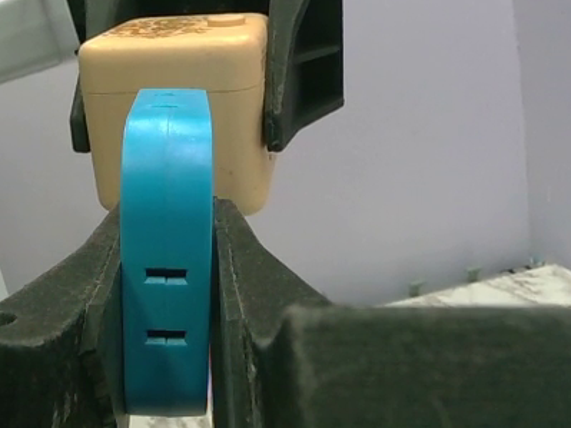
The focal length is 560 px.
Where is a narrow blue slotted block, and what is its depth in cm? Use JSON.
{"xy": [166, 153], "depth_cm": 9.7}
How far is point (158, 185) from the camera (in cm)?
9.7
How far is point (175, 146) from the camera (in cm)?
9.7
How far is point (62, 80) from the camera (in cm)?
75.0
